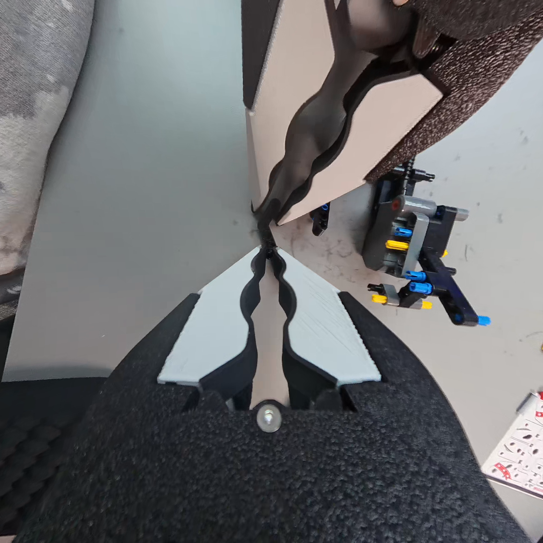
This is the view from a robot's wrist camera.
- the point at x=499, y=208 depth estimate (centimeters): 17.8
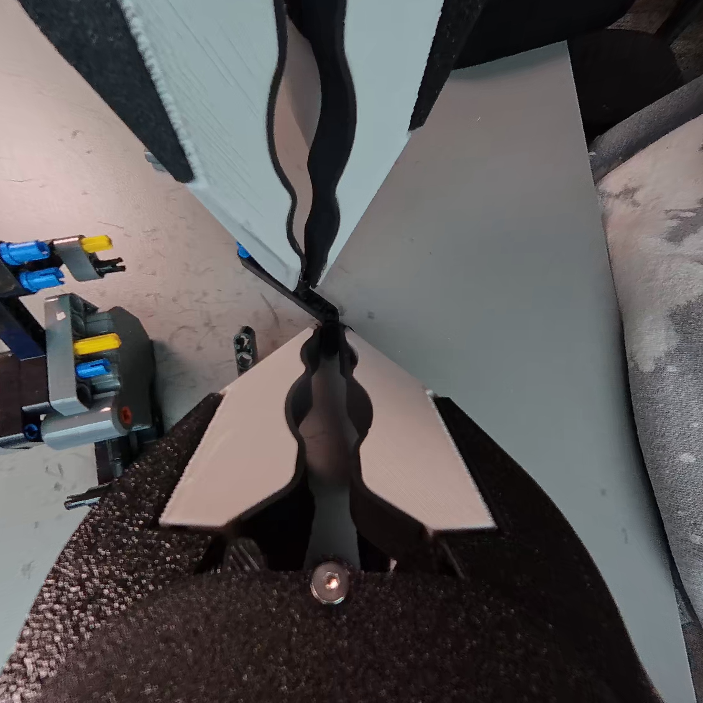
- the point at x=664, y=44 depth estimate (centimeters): 33.2
